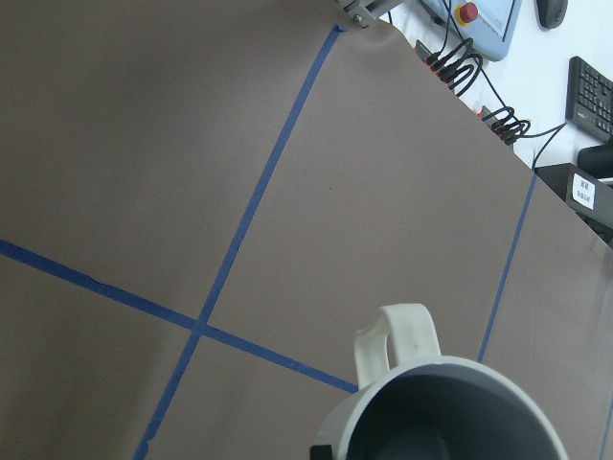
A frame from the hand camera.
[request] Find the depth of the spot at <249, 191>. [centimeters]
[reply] 43.3 cm.
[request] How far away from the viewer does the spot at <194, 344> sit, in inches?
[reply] 15.8 in.
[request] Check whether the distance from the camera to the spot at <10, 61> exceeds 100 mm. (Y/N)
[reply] Y.
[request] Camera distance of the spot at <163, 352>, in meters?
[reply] 0.387 m.
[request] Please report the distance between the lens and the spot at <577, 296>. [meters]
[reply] 0.753 m.
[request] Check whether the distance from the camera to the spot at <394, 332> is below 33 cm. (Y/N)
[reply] Y.
